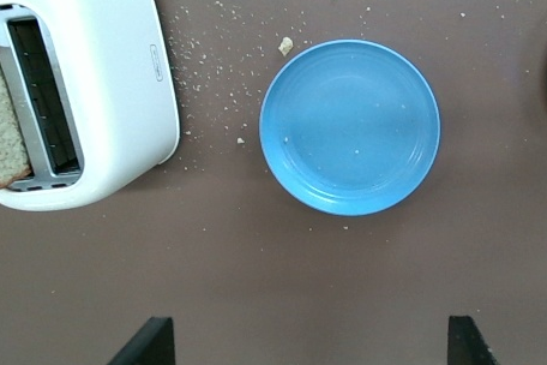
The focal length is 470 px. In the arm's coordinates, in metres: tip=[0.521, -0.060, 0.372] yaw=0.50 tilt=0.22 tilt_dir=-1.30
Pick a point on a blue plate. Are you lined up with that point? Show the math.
Blue plate: at (350, 115)
Going straight down, the gripper lands at: (349, 106)
Gap right in the image ≈ 0.001 m
Gap up in the image ≈ -0.011 m
Image right, in the arm's axes = (cos(yaw), sin(yaw)) = (cos(0.50), sin(0.50)) = (0.878, 0.479)
Image up, in the arm's axes = (-sin(yaw), cos(yaw)) = (-0.479, 0.878)
Move = gap right × image right + gap up × image up = 0.001 × (0.878, 0.479) + (-0.011) × (-0.479, 0.878) = (0.006, -0.009) m
New position = tip + move = (0.521, -0.060) + (0.006, -0.009) = (0.527, -0.069) m
Length of the move = √(0.006² + (-0.009)²) = 0.011 m
Lined up (within 0.02 m)? 0.011 < 0.02, so yes
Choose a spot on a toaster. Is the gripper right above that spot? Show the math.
Toaster: at (65, 12)
Going straight down, the gripper lands at: (349, 106)
Gap right in the image ≈ -0.214 m
Gap up in the image ≈ 0.108 m
Image right, in the arm's axes = (cos(yaw), sin(yaw)) = (cos(0.50), sin(0.50)) = (0.878, 0.479)
Image up, in the arm's axes = (-sin(yaw), cos(yaw)) = (-0.479, 0.878)
Move = gap right × image right + gap up × image up = -0.214 × (0.878, 0.479) + 0.108 × (-0.479, 0.878) = (-0.240, -0.008) m
New position = tip + move = (0.521, -0.060) + (-0.240, -0.008) = (0.281, -0.068) m
Length of the move = √((-0.240)² + (-0.008)²) = 0.240 m
Lined up (within 0.02 m)? 0.240 ≥ 0.02, so no
